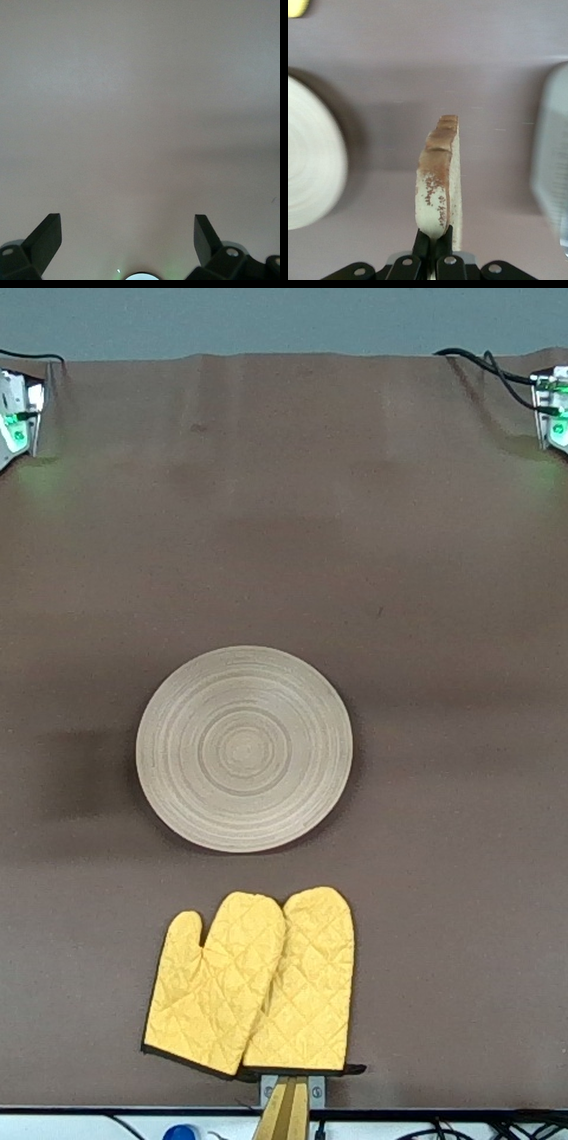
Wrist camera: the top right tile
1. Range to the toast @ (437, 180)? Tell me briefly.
Somewhere near 14.3 cm.
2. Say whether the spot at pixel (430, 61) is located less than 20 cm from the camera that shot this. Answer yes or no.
no
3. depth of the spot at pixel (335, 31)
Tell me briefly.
About 45.2 cm.
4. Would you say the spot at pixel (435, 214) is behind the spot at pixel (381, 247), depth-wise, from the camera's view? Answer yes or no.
no
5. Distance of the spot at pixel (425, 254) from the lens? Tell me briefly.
12.9 cm from the camera.
